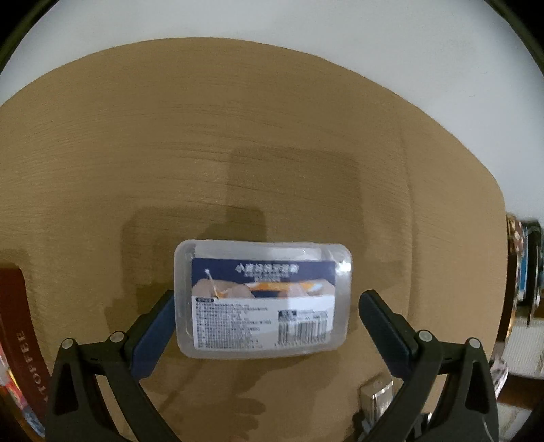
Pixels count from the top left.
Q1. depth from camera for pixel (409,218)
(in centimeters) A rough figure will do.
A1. 14

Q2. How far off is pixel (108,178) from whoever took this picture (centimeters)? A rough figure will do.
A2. 10

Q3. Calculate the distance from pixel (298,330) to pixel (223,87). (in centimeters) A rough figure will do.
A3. 16

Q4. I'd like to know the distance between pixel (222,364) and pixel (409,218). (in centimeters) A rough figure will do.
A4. 17

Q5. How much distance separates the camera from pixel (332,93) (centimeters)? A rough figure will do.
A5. 14

